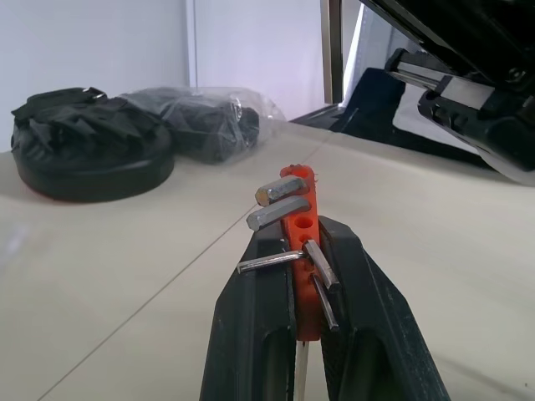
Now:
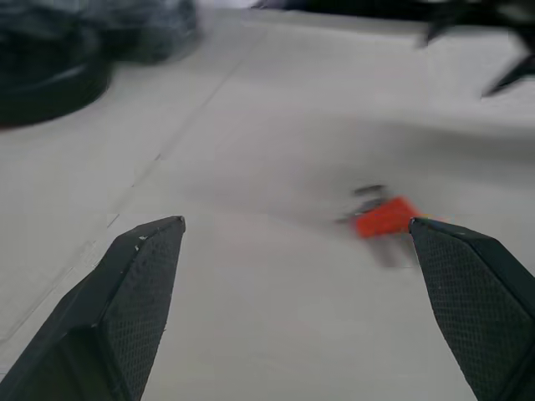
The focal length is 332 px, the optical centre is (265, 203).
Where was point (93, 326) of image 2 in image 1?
on the gripper
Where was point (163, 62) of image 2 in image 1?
[221, 163]
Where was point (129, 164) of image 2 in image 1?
[169, 260]
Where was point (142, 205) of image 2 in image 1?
[172, 307]
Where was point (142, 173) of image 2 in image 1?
[179, 271]
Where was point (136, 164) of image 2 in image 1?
[176, 261]
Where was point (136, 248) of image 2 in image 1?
on the gripper
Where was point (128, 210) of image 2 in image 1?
[158, 309]
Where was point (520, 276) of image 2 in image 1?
on the gripper
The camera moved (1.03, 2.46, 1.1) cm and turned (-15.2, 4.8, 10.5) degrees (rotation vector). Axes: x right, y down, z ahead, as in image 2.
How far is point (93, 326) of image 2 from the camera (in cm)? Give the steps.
In image 1: it moves with the camera, so can't triangulate
Estimated depth: about 5.5 cm
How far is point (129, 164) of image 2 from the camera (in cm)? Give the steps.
In image 1: (169, 260)
Lens distortion: small
With the camera's turn undone = (169, 260) rotated by (15.2, -4.8, -10.5) degrees = (144, 191)
Disparity in y = 191 - 164 = 27 px
Pixels from centre = 191 - 203 = -12 px
Depth = (focal length * move down - pixels from centre * move ahead) / disparity = (332 * 2.46 - (-12) * 1.1) / 27 = (816.72 - (-13.2)) / 27 = 829.92 / 27 = 30.7 cm
